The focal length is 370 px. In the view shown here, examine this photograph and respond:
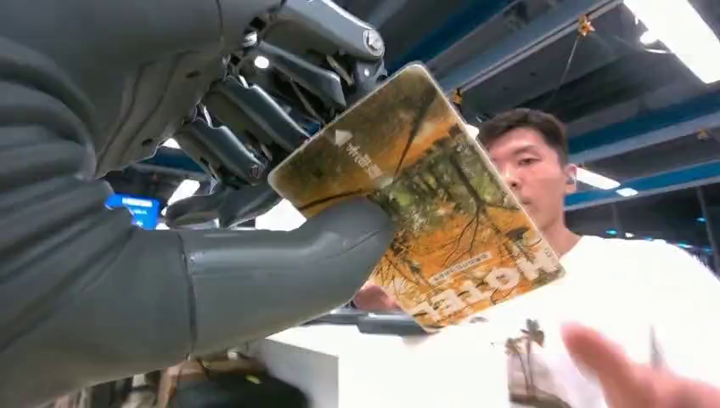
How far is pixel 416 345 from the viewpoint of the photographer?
385 millimetres

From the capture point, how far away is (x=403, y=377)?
14.61 inches

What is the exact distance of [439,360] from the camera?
402 millimetres

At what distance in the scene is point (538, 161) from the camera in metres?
0.67
